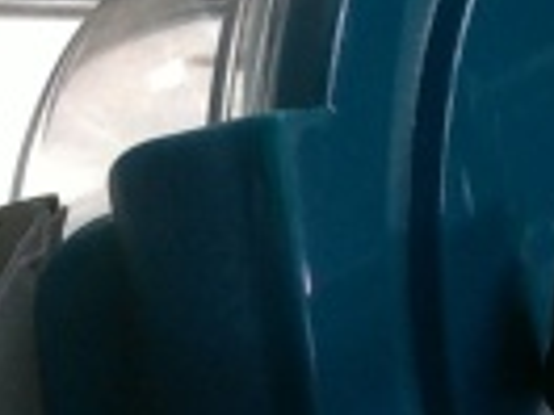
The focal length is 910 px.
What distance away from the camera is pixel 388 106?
0.308 ft

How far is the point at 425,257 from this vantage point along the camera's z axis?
9.6 centimetres

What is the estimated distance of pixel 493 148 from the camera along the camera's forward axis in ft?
0.38

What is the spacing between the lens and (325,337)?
0.268 feet

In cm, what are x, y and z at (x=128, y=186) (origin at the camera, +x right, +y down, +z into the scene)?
(-1.4, -0.2, 8.5)

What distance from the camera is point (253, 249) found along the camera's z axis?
8.0 cm

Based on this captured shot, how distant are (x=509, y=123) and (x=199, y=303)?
0.192 feet

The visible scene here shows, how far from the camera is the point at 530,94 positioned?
13.4cm

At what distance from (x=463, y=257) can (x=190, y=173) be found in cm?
3.6

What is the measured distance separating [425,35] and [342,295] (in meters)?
0.04

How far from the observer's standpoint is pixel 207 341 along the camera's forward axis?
84mm

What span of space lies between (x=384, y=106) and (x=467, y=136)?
1.9 centimetres

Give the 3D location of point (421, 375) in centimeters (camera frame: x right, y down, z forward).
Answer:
(1.5, 1.8, 9.7)

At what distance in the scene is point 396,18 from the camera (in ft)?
0.32

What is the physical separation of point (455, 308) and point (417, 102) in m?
0.02

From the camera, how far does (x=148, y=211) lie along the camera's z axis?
8.4cm

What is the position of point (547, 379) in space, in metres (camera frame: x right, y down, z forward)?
(0.036, 0.023, 0.120)

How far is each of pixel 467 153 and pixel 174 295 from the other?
0.136 ft
